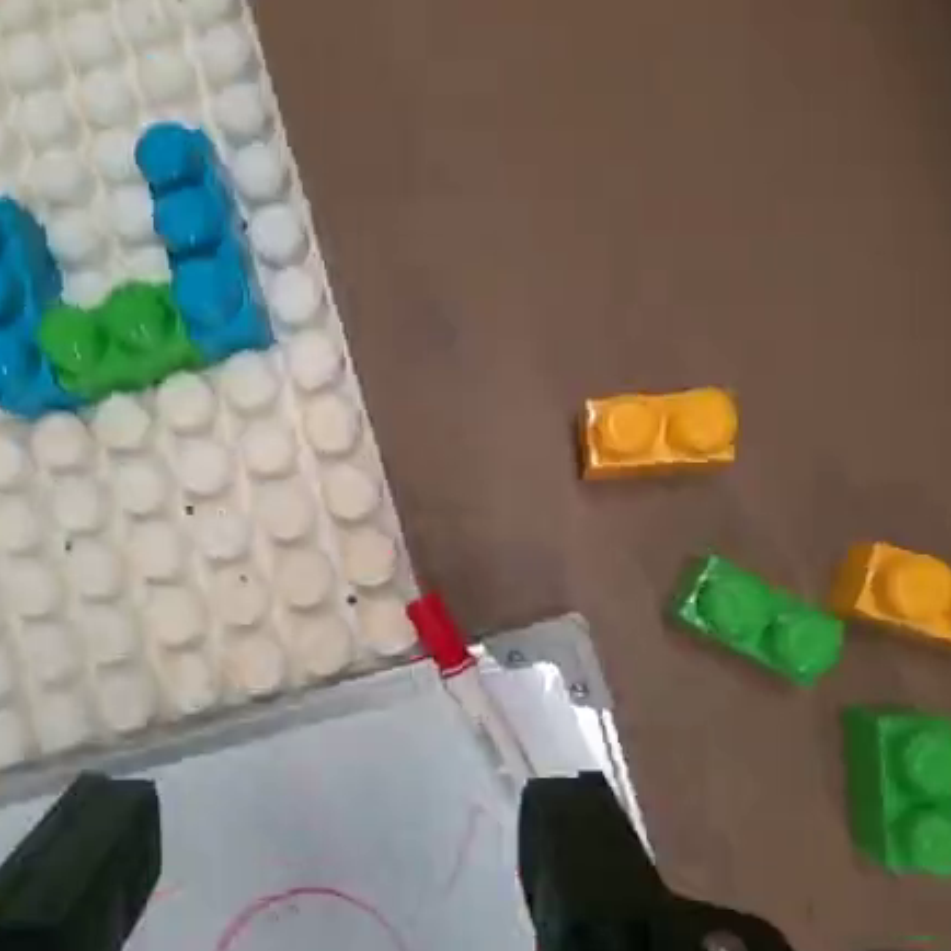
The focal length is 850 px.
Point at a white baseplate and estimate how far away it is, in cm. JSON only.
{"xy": [169, 553], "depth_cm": 38.6}
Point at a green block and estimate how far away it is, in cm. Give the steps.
Location: (910, 768)
Endpoints: (906, 711), (919, 873)
Apparent size = sqrt((919 - 906)^2 + (873 - 711)^2) = 163 px
Real size: about 6.3 cm
Distance = focal length * real size / apparent size = 850 * 6.3 / 163 = 32.9 cm
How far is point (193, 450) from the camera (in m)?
0.388
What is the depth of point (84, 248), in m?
0.402
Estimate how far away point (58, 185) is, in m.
0.406
